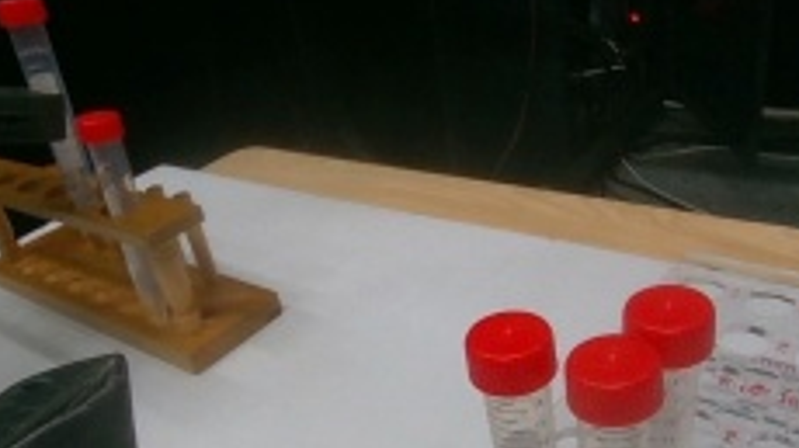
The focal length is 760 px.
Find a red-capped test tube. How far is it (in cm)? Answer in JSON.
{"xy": [19, 19], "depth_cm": 36.2}
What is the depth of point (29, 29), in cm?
36.5
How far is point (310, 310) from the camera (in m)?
0.441
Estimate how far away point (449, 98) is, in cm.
159.6
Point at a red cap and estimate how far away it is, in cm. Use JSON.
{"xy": [508, 338], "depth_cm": 17.3}
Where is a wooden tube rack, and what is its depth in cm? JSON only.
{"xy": [64, 269], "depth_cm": 50.8}
